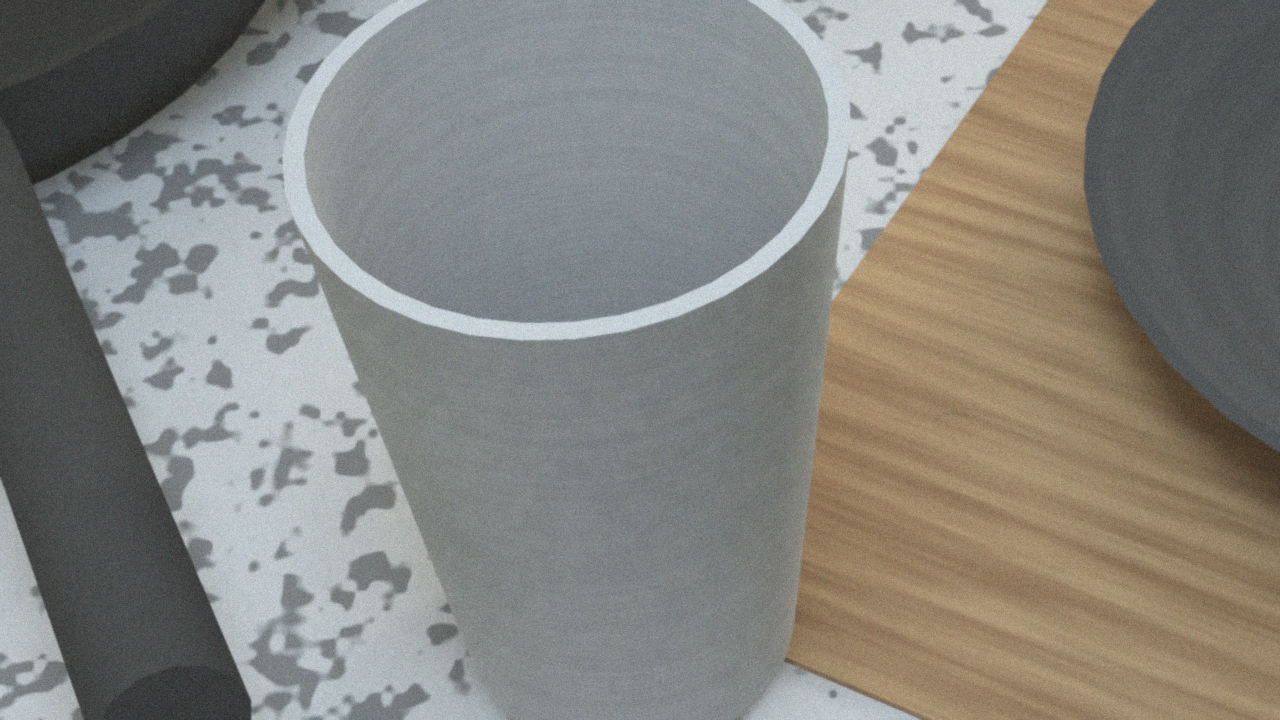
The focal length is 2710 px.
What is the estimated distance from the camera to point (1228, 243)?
1.611ft

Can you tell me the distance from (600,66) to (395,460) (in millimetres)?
67

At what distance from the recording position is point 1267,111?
51.3 centimetres

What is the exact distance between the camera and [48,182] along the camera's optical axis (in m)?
0.54

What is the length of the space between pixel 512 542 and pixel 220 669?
4.7 cm

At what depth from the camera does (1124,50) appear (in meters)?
0.51

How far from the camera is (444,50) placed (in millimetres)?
401

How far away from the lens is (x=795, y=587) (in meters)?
0.43

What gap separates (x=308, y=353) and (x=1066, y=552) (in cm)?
14.6

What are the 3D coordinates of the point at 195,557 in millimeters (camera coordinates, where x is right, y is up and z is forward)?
(-78, -35, 474)

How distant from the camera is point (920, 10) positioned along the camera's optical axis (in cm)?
55.7

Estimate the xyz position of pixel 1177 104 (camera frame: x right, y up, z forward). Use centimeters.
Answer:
(10.0, 4.8, 50.5)

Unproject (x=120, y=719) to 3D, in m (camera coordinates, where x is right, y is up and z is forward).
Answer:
(-0.070, -0.048, 0.365)

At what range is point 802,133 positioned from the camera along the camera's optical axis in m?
0.39

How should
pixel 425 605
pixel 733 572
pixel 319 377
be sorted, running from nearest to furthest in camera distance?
pixel 733 572
pixel 425 605
pixel 319 377

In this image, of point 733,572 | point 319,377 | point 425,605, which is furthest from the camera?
point 319,377

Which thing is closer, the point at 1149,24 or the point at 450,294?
the point at 450,294

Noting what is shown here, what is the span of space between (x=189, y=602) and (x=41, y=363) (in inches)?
2.52

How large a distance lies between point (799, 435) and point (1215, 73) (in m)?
0.16

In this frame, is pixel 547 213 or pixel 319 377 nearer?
pixel 547 213

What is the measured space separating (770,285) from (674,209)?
71 mm

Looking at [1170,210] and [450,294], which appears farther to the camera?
[1170,210]

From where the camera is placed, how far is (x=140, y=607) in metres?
0.37
